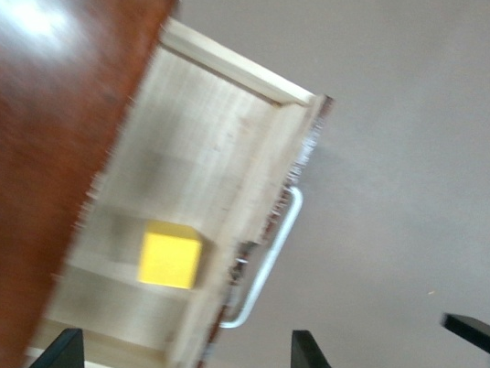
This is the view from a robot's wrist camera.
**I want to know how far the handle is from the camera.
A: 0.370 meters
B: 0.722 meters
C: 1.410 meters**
A

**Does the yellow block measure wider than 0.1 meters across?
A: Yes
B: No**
B

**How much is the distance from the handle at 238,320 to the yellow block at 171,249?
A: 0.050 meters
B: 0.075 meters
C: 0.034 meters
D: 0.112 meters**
D

